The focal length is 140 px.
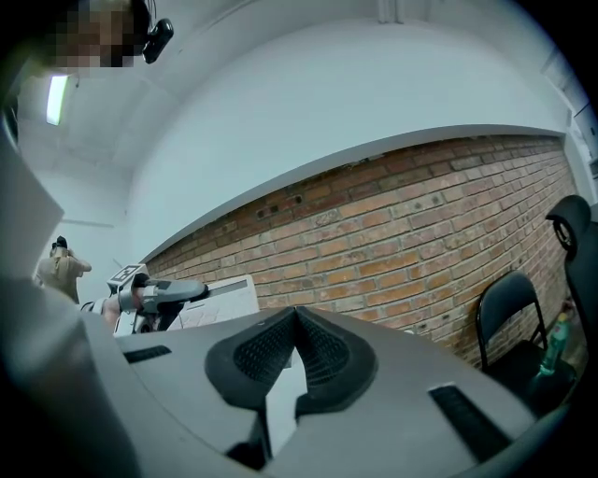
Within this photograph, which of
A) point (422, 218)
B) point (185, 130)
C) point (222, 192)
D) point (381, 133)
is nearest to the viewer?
point (381, 133)

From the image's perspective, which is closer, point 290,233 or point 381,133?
point 381,133

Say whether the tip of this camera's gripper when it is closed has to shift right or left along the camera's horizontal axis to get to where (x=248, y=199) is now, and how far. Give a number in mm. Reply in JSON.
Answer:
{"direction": "left", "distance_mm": 228}

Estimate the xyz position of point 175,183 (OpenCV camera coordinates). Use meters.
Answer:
(-0.858, -0.377, 0.756)

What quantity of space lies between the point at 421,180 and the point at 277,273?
755 millimetres

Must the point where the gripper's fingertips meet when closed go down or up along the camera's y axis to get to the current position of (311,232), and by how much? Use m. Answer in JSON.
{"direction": "up", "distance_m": 0.073}

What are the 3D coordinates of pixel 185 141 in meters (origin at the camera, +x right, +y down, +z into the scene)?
(-0.854, -0.727, 0.765)

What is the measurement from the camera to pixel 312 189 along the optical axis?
1.981 ft

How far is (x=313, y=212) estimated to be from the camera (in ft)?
1.960

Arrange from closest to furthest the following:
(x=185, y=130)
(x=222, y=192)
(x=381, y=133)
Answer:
(x=381, y=133)
(x=222, y=192)
(x=185, y=130)

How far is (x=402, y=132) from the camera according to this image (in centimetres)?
36.0

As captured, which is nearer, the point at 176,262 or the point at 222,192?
the point at 222,192

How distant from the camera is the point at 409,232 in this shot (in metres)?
0.470

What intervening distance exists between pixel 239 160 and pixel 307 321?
2.236 feet

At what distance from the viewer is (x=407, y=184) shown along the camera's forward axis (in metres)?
0.479

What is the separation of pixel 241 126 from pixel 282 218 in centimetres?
52.9

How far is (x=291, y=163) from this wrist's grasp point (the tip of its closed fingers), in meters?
0.497

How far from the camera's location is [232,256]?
732mm

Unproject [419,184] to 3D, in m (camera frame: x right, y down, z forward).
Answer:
(0.502, -0.223, 0.463)

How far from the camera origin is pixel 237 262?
2.346ft

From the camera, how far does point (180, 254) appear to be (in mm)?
935

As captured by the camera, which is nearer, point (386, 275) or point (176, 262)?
point (386, 275)

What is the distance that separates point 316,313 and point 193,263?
1.089 meters

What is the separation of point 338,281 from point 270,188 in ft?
1.580

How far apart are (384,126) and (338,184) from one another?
28.8 cm

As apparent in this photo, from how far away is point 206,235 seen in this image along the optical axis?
820 mm

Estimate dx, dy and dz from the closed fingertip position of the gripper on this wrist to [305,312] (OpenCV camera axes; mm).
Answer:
(11, 1, -11)
